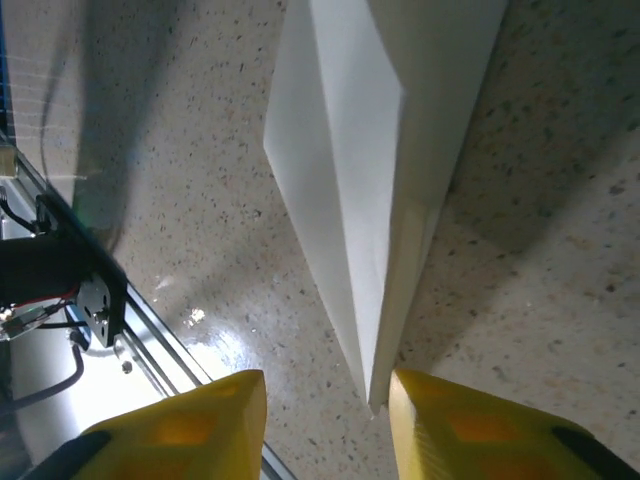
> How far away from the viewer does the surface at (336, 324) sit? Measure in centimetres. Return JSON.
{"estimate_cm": 17.8}
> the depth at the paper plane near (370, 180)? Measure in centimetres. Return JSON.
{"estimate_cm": 15.1}
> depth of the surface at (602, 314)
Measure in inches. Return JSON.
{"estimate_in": 4.3}
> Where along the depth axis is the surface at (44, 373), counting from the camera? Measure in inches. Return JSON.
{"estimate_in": 22.0}
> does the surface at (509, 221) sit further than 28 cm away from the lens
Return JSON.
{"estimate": false}
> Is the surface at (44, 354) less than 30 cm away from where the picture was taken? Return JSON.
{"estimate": false}
